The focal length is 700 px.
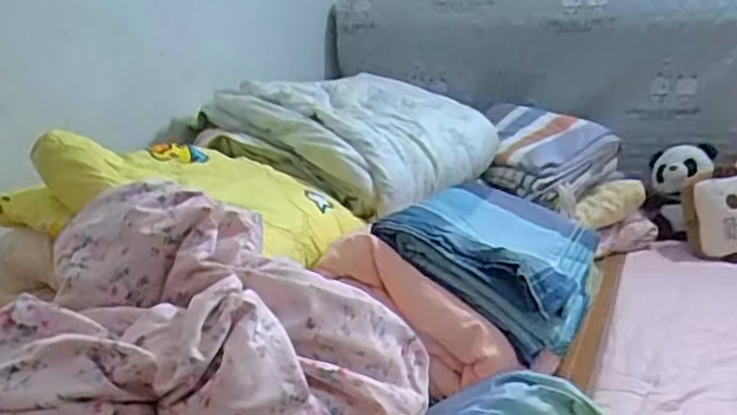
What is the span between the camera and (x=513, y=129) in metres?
1.647

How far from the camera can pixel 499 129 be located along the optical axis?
63.60 inches

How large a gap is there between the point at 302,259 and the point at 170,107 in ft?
2.893

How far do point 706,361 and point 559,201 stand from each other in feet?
1.679

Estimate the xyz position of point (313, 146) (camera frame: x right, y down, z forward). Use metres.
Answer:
(-0.091, -0.101, 1.143)

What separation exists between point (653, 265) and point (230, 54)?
3.447 feet

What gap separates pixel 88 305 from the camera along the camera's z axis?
0.555 m

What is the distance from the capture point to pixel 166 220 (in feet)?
1.904

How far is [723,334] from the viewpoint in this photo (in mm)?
1185

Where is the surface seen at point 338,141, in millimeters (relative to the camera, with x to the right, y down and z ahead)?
(-51, -110, 1158)

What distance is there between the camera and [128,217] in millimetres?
584

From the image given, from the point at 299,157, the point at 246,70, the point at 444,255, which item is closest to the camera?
the point at 444,255

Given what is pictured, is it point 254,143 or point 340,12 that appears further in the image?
point 340,12

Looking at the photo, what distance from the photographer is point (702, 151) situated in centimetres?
175.9

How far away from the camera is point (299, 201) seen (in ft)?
3.348

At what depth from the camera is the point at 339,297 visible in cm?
57.5

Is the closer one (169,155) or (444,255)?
(444,255)

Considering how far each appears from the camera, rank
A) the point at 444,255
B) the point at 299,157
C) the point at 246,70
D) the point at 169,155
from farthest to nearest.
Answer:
the point at 246,70 → the point at 299,157 → the point at 169,155 → the point at 444,255

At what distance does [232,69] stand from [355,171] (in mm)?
564

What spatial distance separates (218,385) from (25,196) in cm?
50.6

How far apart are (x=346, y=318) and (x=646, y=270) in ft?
3.801

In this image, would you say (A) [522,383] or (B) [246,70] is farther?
(B) [246,70]

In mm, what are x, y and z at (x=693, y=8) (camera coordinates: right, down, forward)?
(781, -479, 1676)
